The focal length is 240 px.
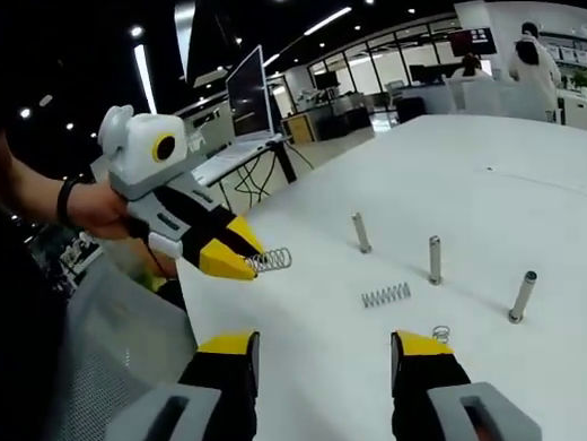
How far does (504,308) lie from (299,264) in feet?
0.90

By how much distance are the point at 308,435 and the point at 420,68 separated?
5753mm

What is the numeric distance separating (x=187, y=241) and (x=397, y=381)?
17.6cm

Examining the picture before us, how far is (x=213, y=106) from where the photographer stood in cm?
564.6

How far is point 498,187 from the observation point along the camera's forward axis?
30.1cm

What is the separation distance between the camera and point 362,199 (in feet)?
1.46

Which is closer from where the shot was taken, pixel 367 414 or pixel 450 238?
pixel 367 414

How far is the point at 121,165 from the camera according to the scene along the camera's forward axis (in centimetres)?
15.9

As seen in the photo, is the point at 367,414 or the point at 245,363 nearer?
the point at 245,363

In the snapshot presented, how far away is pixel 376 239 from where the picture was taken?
1.074 feet

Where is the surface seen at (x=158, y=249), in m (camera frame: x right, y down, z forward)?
(-0.115, 0.023, 0.179)

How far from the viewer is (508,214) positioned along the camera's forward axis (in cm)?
24.2

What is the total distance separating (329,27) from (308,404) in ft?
20.68

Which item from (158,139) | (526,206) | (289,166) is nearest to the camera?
(158,139)

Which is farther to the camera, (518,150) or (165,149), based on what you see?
(518,150)

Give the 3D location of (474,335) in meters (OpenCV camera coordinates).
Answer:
(0.157, 0.101, 0.148)

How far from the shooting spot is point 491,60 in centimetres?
160.8

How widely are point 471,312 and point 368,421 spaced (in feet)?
0.45

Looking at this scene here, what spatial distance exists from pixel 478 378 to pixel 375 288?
0.15 metres

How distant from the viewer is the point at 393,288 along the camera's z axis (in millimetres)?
235

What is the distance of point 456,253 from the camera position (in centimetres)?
23.7

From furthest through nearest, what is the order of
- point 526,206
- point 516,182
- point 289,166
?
point 289,166, point 516,182, point 526,206

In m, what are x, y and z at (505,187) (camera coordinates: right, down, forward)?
(0.363, -0.064, 0.292)
